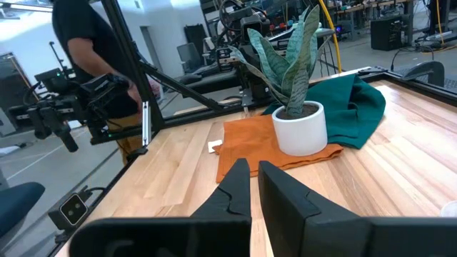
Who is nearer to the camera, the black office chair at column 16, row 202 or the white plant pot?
the white plant pot

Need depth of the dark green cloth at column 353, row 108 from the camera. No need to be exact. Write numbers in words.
five hundred twenty-five millimetres

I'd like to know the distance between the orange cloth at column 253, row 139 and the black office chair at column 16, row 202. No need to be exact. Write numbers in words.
one thousand five hundred six millimetres

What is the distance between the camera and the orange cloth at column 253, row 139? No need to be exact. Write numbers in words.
five hundred twenty-two millimetres

